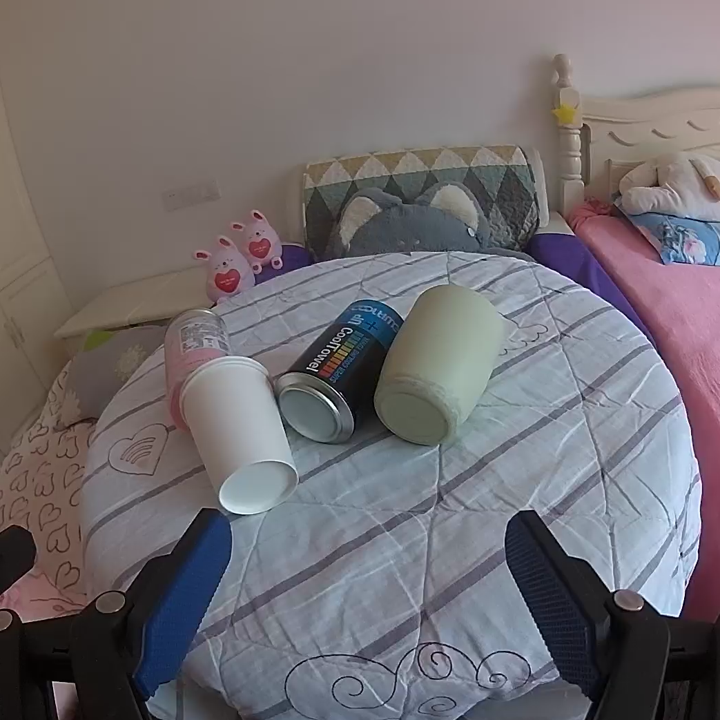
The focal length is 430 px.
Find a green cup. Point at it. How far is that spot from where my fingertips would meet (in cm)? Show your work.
Where the fingertips would meet: pixel (369, 522), depth ≈ 12.9 cm
Green cup: pixel (437, 368), depth ≈ 26.6 cm
Forward = object depth − fingertip depth = 26.6 − 12.9 = 13.7 cm
Right of the fingertips ≈ 4.4 cm
Down from the fingertips ≈ -6.0 cm
Straight-line distance = √(forward² + right² + down²) = √(13.7² + 4.4² + (-6.0)²) = 15.6 cm
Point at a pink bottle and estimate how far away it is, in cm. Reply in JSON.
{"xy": [192, 361], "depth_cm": 30.8}
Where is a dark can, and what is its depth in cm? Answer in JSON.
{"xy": [337, 375], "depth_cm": 28.1}
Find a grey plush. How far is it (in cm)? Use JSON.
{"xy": [409, 226], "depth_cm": 98.4}
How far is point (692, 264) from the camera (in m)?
0.78
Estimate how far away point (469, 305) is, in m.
0.30
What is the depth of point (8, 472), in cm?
103.0
